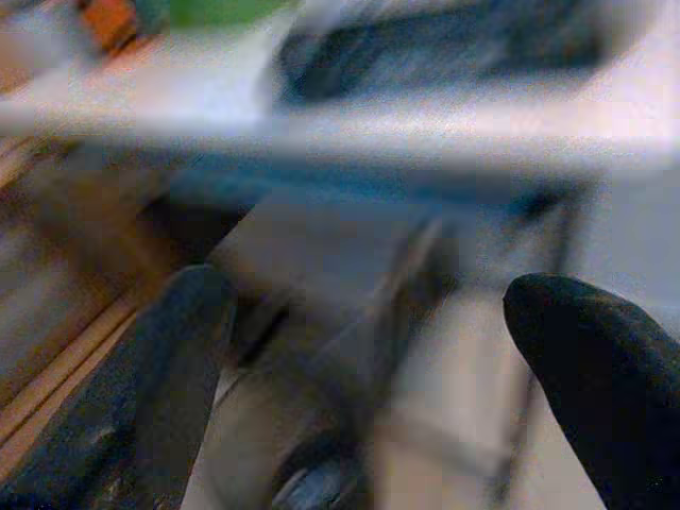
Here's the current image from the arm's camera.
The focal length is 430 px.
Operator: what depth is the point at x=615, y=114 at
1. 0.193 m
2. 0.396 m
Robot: 1
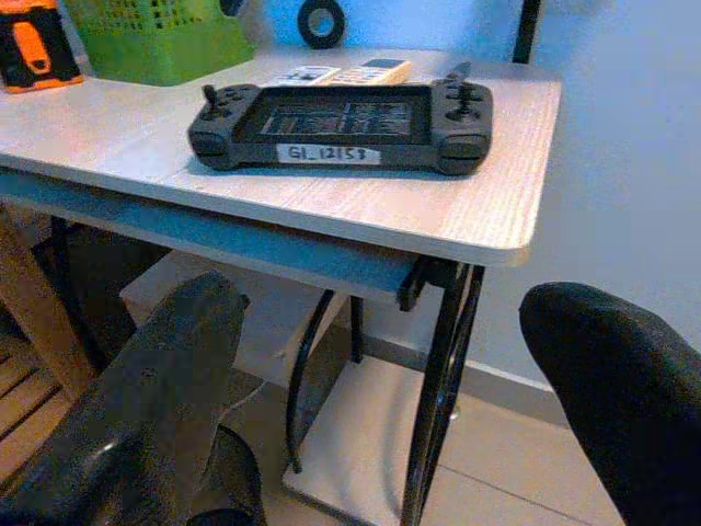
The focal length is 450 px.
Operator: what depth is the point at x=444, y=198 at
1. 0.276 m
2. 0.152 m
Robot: 1
